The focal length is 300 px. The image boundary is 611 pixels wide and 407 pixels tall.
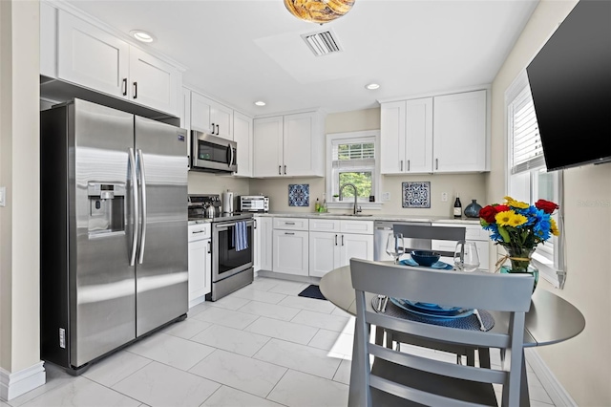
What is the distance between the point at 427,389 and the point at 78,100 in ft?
8.09

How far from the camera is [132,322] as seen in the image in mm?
2270

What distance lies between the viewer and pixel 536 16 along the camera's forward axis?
205 cm

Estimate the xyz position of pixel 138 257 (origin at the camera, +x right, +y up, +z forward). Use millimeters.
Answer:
(-1279, -414, 2309)

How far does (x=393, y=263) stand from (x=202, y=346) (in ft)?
5.49

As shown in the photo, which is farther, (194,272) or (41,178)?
(194,272)

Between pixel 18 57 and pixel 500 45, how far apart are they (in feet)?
11.4

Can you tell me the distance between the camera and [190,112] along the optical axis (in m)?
3.45

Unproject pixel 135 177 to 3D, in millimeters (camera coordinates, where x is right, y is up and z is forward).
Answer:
(-1278, 197, 2254)

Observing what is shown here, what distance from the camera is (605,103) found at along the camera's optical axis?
1.13m

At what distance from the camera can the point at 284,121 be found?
4516 mm

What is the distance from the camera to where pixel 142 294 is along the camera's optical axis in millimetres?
2355

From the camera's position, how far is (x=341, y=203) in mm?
4504

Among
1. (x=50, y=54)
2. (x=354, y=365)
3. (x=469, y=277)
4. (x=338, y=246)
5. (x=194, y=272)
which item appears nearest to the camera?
(x=469, y=277)

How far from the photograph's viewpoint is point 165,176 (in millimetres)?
2545

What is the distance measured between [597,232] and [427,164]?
240 centimetres

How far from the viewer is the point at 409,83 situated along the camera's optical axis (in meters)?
3.38

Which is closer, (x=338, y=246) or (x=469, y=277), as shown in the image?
(x=469, y=277)

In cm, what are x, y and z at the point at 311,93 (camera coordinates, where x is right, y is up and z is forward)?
(8, 136, 372)

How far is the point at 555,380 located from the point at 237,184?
13.8 ft

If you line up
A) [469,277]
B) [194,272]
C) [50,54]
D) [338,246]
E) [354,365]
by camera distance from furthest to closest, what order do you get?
1. [338,246]
2. [194,272]
3. [50,54]
4. [354,365]
5. [469,277]

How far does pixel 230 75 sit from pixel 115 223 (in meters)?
1.90

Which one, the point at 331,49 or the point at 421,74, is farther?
the point at 421,74
